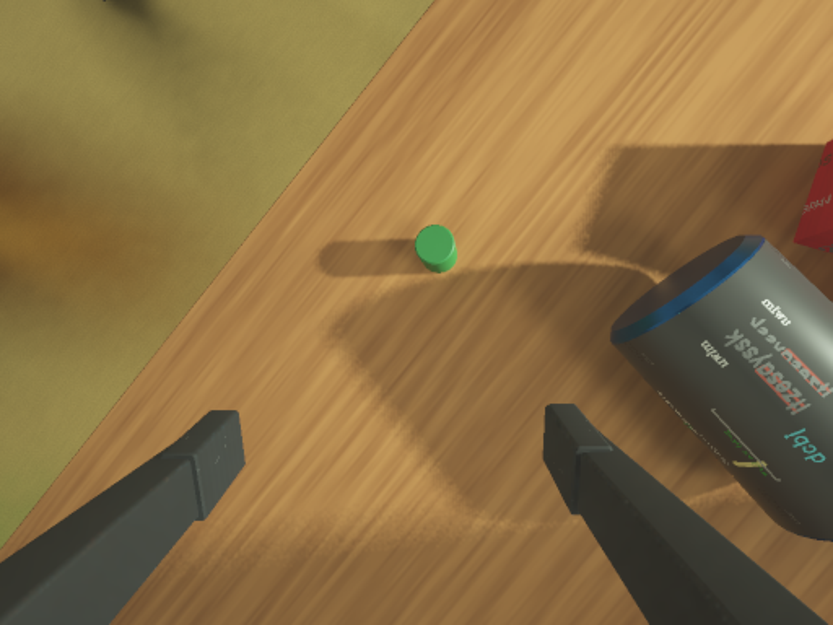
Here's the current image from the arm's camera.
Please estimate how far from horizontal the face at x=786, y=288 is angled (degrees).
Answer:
24
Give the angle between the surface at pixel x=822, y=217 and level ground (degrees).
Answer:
90
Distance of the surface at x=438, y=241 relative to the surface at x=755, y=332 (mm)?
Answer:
139
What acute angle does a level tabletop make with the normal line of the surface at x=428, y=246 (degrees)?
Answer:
90
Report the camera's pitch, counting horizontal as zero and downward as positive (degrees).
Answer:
80
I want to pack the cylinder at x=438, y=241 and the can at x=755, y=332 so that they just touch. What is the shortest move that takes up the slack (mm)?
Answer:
87
